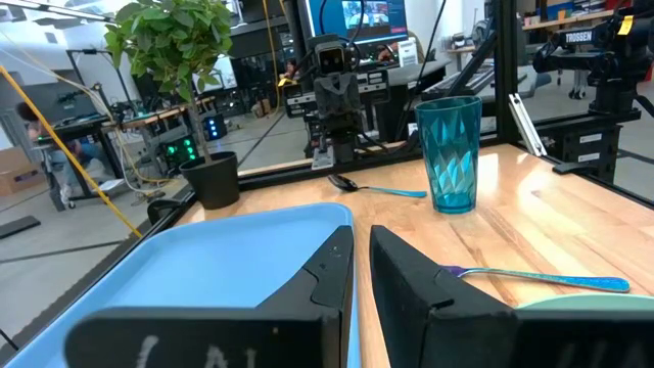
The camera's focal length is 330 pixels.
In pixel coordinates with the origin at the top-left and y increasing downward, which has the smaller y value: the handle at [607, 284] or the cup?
the cup
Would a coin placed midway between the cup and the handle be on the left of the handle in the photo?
yes
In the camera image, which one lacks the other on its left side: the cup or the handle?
the cup
